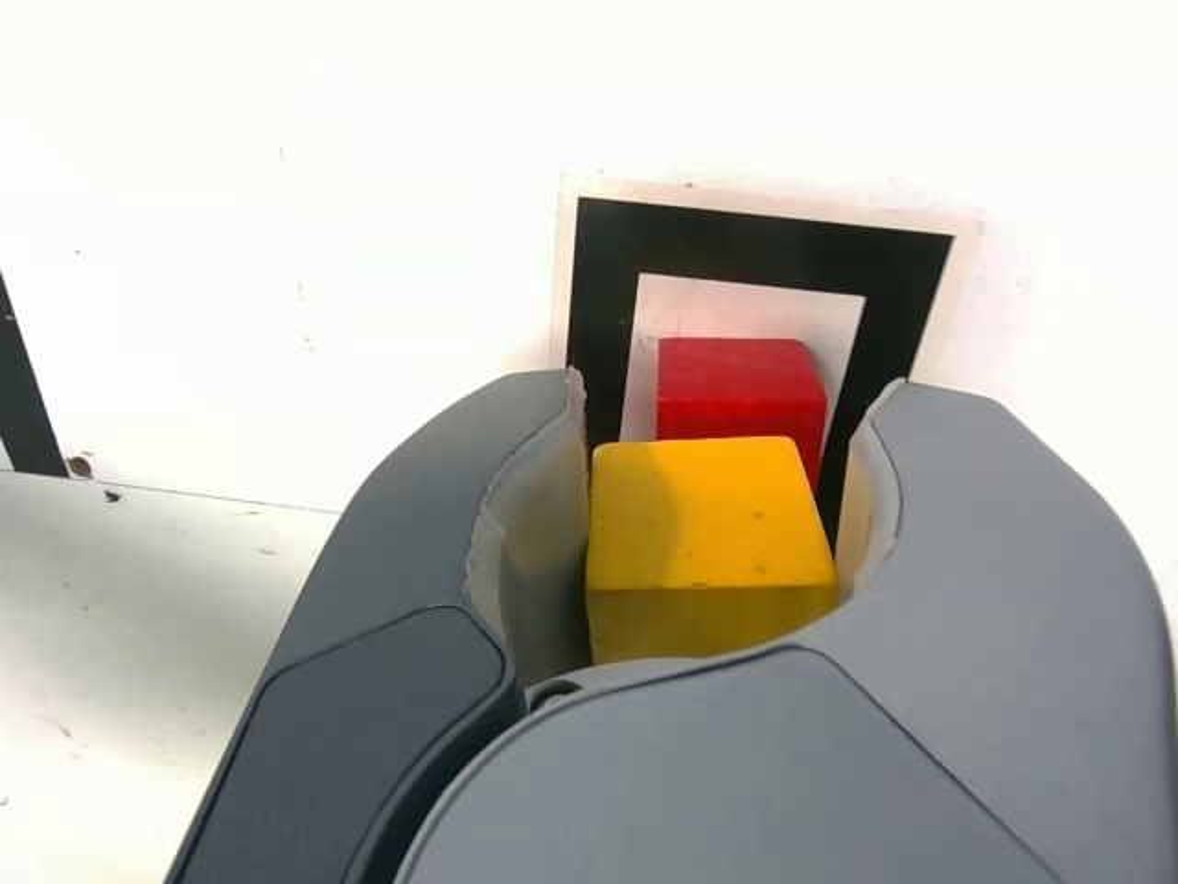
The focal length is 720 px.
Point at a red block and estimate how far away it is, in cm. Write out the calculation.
Location: (726, 387)
Endpoints: (658, 406), (825, 414)
Size in pixels = √((825 - 658)² + (414 - 406)²) = 167 px
Real size ≈ 3.9 cm
Distance = focal length · real size / size in pixels = 720 · 3.9 / 167 = 16.8 cm
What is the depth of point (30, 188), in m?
0.198
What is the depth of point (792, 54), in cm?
16.7
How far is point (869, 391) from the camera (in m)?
0.205
